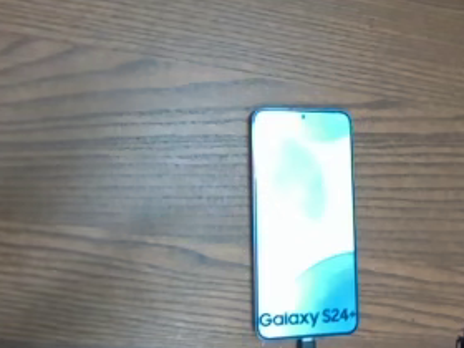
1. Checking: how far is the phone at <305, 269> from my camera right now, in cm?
37.1 cm
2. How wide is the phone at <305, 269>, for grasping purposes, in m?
0.072 m
